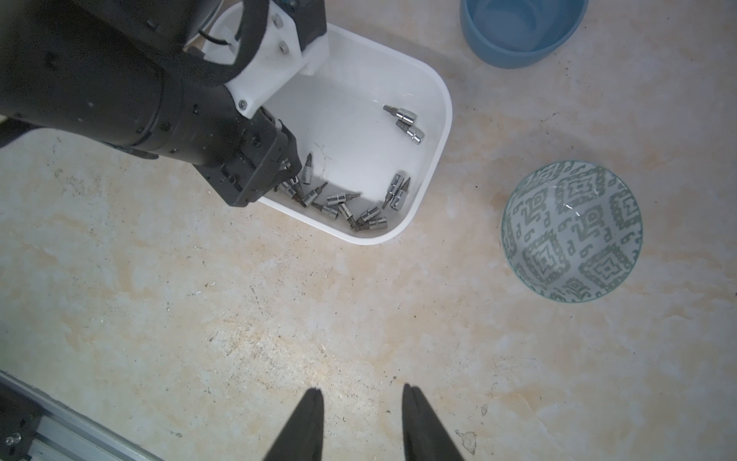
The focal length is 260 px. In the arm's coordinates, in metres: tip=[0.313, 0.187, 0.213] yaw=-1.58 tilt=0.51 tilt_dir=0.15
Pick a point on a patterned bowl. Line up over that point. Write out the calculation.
Patterned bowl: pixel (572, 219)
Spot straight below the gripper: (380, 298)
Error right in the image ≈ 0.197 m
Error up in the image ≈ 0.083 m
Image right, in the arm's axes = (cos(yaw), sin(yaw)) = (cos(-1.58), sin(-1.58)) = (-0.009, -1.000)
Image up, in the arm's axes = (-sin(yaw), cos(yaw)) = (1.000, -0.009)
Move = error right · image right + error up · image up = 0.197 · (-0.009, -1.000) + 0.083 · (1.000, -0.009) = (0.081, -0.198) m
Target = tip + move = (0.313, 0.187) + (0.081, -0.198) = (0.394, -0.011) m
Length of the move = √(0.081² + (-0.198)²) = 0.214 m
Already lined up (within 0.02 m)? 0.214 ≥ 0.02, so no
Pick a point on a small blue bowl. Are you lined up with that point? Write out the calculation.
Small blue bowl: pixel (513, 31)
Spot straight below the gripper: (380, 298)
Error right in the image ≈ 0.144 m
Error up in the image ≈ 0.278 m
Image right, in the arm's axes = (cos(yaw), sin(yaw)) = (cos(-1.58), sin(-1.58)) = (-0.009, -1.000)
Image up, in the arm's axes = (-sin(yaw), cos(yaw)) = (1.000, -0.009)
Move = error right · image right + error up · image up = 0.144 · (-0.009, -1.000) + 0.278 · (1.000, -0.009) = (0.277, -0.147) m
Target = tip + move = (0.313, 0.187) + (0.277, -0.147) = (0.590, 0.040) m
Length of the move = √(0.277² + (-0.147)²) = 0.314 m
Lined up (within 0.02 m)? 0.314 ≥ 0.02, so no
